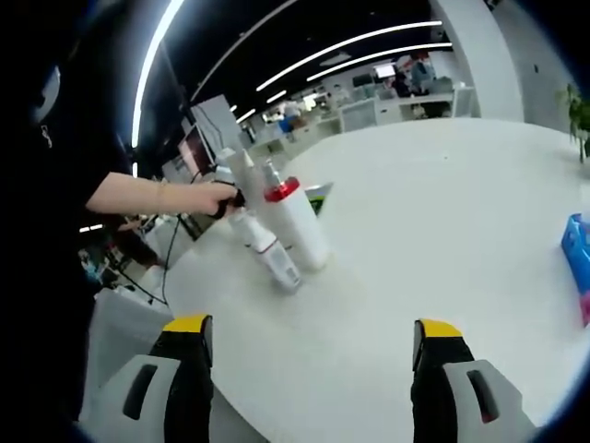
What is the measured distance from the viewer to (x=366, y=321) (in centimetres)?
17.9

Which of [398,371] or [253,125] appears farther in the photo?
[253,125]

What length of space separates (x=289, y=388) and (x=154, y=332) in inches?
11.90

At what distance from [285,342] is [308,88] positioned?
18.054ft

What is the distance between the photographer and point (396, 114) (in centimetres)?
180.0

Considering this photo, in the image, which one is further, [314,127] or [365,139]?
[314,127]

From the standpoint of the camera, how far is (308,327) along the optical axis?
202 millimetres

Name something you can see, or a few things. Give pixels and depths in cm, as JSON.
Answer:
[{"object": "smaller white bottle", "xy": [269, 252], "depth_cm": 21.6}, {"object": "red collar", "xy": [282, 190], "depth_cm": 20.9}]

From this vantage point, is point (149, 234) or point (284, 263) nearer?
point (284, 263)

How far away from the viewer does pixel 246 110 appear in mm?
4410

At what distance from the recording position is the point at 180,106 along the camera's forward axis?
452 mm

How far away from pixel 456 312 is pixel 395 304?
0.229 ft

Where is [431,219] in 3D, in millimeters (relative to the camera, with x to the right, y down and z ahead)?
(188, -15, 249)

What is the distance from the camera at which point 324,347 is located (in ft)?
0.570

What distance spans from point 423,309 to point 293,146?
305.7 cm

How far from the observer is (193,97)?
10.059ft

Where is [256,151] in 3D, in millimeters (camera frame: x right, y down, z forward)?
(-987, -1518, 3515)

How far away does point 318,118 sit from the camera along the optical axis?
2611mm
